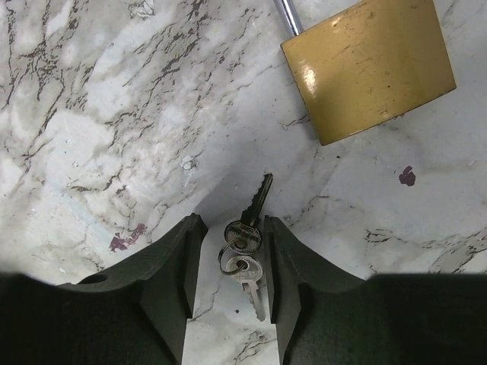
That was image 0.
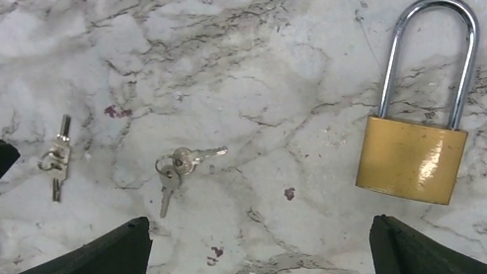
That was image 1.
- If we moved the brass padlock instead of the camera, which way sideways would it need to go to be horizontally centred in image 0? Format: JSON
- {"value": "left"}
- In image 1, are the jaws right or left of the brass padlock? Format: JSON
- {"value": "left"}
